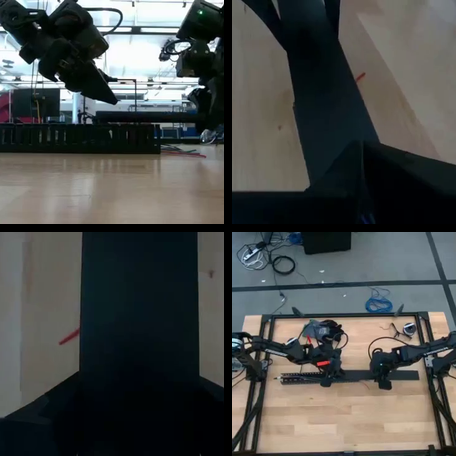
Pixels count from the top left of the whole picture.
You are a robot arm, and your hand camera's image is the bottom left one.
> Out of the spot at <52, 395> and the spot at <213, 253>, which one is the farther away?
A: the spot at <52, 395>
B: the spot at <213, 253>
B
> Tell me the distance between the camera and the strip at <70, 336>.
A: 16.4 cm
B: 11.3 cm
A
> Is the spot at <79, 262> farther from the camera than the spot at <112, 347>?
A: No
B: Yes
B
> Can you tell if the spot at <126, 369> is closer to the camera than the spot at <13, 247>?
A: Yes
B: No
A
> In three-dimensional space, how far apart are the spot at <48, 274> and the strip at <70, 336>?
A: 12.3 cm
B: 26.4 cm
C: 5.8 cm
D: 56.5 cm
C
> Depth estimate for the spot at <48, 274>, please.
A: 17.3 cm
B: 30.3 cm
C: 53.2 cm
A
